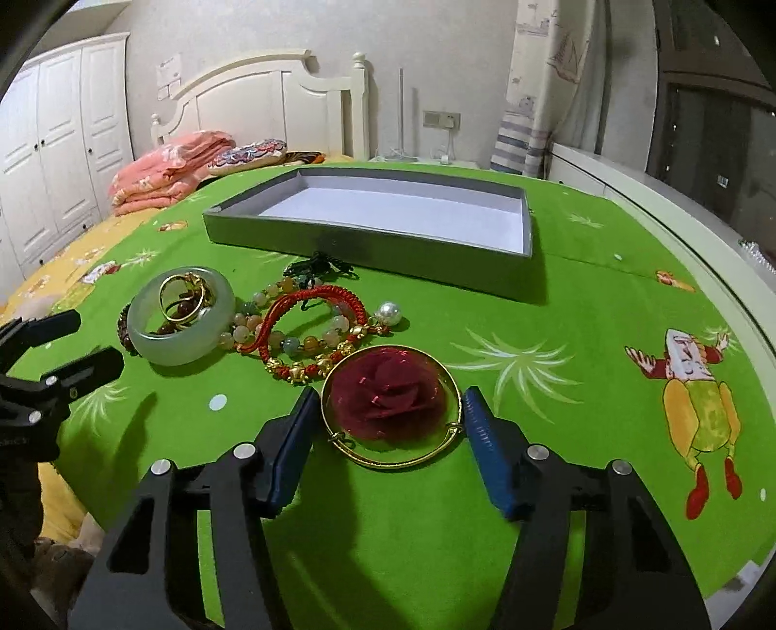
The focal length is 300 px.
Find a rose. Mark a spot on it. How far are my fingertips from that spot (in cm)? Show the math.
Where the fingertips would meet: at (393, 402), depth ≈ 12.9 cm
Rose: at (389, 394), depth ≈ 11.5 cm
Ahead = object depth - fingertip depth = 11.5 - 12.9 = -1.4 cm
Right of the fingertips ≈ -0.2 cm
Down from the fingertips ≈ -0.7 cm
Straight-line distance = √(ahead² + right² + down²) = √((-1.4)² + (-0.2)² + (-0.7)²) = 1.6 cm
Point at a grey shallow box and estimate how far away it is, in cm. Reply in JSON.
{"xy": [440, 228], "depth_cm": 25.8}
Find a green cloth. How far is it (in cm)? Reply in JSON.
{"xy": [408, 550], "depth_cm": 8.1}
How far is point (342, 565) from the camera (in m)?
0.08
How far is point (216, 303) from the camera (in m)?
0.16
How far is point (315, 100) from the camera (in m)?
1.16
